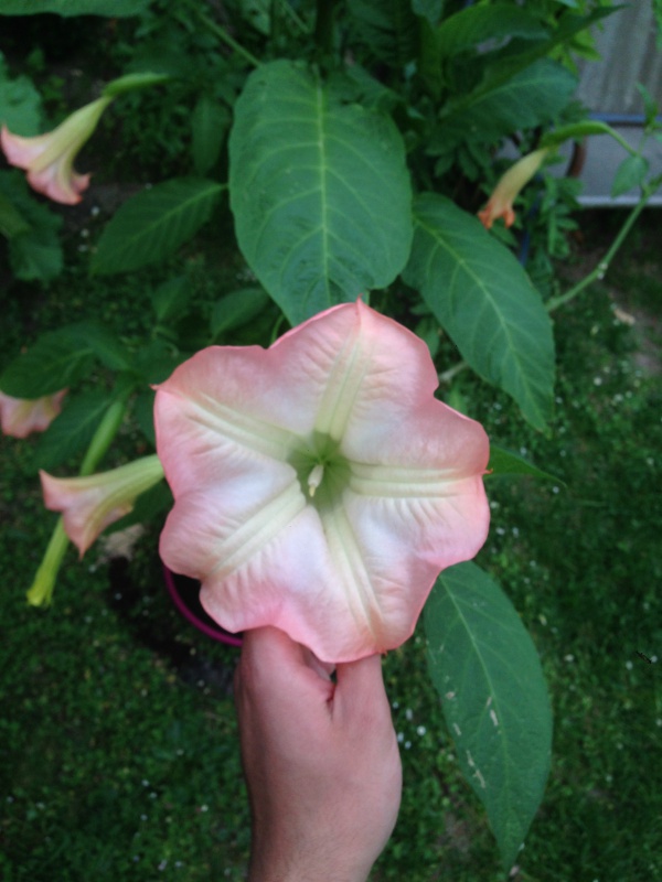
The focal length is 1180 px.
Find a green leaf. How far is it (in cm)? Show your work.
Pixel: (491, 698)
Edge pixels: (460, 563), (511, 866)
Size in pixels = √((511 - 460)² + (866 - 563)²) = 307 px
True size ≈ 16.2 cm
Distance from the camera = focal length × true size / size in pixels = 1180 × 16.2 / 307 = 62.3 cm
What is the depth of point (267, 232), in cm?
61.0
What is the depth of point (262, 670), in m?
0.587
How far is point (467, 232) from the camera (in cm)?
71.4
